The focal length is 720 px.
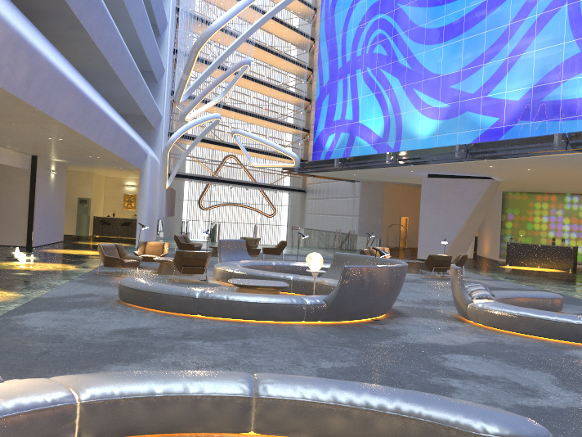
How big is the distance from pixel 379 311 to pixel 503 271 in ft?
61.1

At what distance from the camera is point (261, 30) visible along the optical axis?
53.9 m

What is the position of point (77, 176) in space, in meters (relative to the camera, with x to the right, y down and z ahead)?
(-11.67, -2.30, 38.91)

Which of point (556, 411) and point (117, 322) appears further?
point (117, 322)

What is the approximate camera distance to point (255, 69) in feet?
175

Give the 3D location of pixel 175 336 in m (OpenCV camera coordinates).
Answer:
(-1.59, 1.62, 9.88)

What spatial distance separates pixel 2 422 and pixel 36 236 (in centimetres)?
2360

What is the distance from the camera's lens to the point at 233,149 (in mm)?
51972

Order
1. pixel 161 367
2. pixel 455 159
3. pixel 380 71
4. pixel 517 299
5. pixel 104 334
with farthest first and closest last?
pixel 380 71 → pixel 455 159 → pixel 517 299 → pixel 104 334 → pixel 161 367

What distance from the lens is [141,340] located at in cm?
947

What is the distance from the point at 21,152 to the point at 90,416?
22.3m

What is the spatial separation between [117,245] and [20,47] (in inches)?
334

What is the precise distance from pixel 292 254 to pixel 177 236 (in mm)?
6681

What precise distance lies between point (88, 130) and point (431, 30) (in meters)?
18.9

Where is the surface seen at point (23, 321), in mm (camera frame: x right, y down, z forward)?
(-3873, 1486, 10289)

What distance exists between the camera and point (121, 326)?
10380mm

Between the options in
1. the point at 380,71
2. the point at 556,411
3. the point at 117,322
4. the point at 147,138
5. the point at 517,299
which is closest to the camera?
the point at 556,411

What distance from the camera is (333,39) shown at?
135 ft

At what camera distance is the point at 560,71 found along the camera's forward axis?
25010mm

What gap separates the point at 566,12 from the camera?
2487 centimetres

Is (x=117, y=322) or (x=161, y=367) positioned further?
(x=117, y=322)

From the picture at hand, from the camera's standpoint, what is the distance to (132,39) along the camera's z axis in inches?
1259
